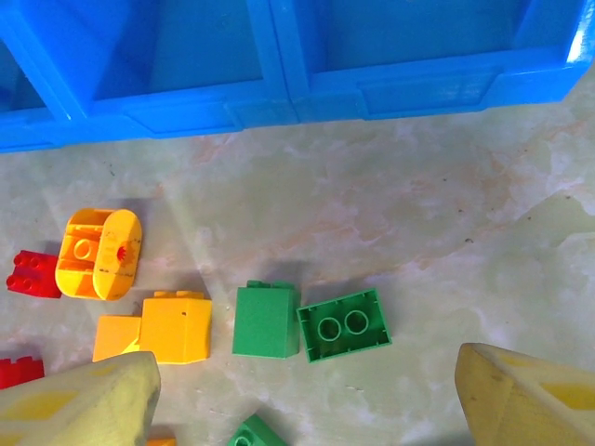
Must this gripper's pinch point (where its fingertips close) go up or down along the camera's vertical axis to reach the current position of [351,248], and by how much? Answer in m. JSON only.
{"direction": "up", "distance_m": 0.020}

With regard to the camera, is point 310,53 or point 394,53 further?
point 394,53

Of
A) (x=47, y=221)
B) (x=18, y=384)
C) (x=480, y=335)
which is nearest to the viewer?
(x=480, y=335)

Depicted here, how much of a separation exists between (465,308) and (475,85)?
12.6cm

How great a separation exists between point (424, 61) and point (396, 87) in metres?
0.02

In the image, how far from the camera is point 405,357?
21.3 cm

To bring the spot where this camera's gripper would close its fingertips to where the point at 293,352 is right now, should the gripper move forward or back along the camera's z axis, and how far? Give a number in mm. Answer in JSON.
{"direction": "forward", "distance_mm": 119}

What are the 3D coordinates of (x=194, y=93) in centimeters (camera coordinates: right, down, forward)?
(-6.6, -8.2, 22.7)

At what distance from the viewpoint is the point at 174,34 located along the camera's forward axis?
1.027 ft

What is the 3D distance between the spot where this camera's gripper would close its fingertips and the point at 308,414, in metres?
0.15

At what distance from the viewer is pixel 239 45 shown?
29.4cm

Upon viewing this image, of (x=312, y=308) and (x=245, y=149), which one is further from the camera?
(x=245, y=149)

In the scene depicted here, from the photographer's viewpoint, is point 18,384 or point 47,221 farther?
point 47,221

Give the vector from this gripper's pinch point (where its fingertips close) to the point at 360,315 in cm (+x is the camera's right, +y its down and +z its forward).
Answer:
(3.3, 1.7, 11.7)

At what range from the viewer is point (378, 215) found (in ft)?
0.78

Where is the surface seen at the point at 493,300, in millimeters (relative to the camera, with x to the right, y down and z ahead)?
(113, 45, 209)

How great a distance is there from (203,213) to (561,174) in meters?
0.24

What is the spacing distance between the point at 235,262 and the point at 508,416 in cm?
20.1

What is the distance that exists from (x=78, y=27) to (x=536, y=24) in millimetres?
284

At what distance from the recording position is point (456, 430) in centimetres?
19.8

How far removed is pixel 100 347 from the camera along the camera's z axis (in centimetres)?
22.6

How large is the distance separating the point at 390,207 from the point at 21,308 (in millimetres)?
296

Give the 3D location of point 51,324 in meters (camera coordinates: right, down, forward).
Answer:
(-0.191, 0.078, 0.276)

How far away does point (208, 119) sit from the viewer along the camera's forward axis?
9.50 inches

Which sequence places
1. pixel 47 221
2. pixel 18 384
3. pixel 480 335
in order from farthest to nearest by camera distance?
pixel 47 221
pixel 18 384
pixel 480 335

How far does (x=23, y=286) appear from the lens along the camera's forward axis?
261mm

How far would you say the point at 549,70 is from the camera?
0.585 ft
